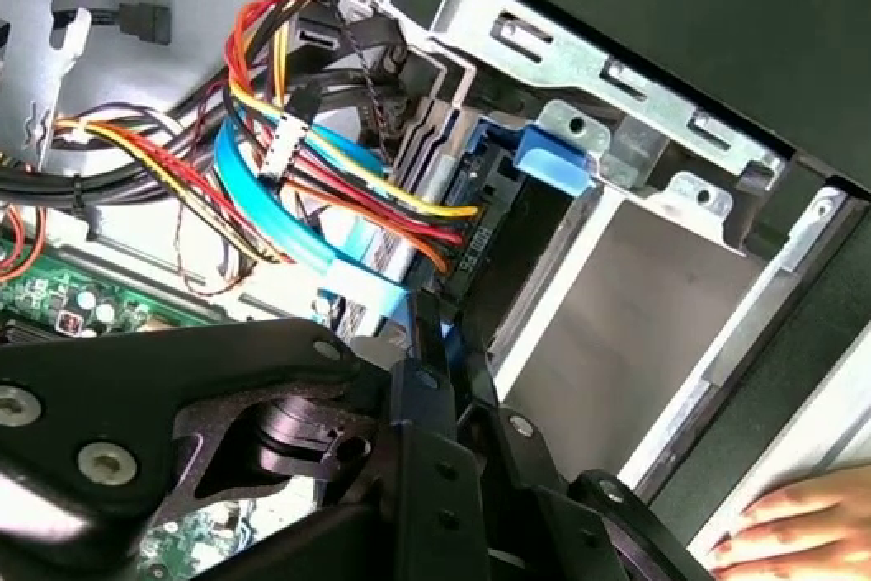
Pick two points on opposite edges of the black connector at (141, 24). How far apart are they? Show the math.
Actual size ≈ 2.0 cm
Edge pixels: (119, 24), (170, 24)
Size in the image = 170 - 119 = 51 px
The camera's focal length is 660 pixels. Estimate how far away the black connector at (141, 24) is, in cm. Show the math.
Distance from the camera = focal length × actual size / size in the image = 660 × 2.0 / 51 = 25.9 cm
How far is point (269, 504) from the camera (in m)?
0.350
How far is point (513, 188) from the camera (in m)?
0.156
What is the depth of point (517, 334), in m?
0.172
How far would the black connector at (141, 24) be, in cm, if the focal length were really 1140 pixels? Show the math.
Distance from the camera = focal length × actual size / size in the image = 1140 × 2.0 / 51 = 44.7 cm
